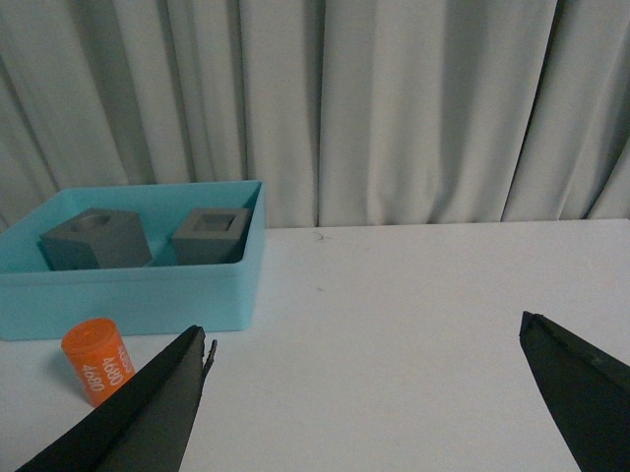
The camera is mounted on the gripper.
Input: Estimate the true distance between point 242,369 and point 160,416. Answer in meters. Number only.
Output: 0.371
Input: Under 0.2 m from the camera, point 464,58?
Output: no
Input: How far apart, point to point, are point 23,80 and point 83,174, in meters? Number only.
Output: 0.149
